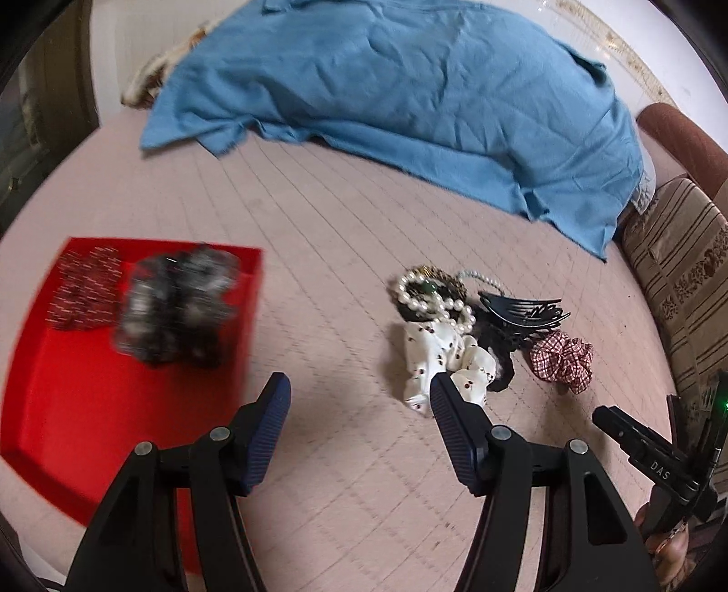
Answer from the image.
Need depth of the pink quilted bed located at x=346, y=214 from the camera. Measure in centimetres.
=> 30.0 cm
Need depth of the rumpled blue cloth located at x=410, y=91 from the camera. Measure in centimetres.
=> 32.3 cm
Need depth of the point at x=430, y=307 from the camera. Measure in centimetres.
=> 23.7 cm
Need depth of the point at x=408, y=247 from the camera. Measure in centimetres.
=> 29.3 cm
Need depth of the point at x=432, y=466 from the camera. Measure in centimetres.
=> 17.7 cm
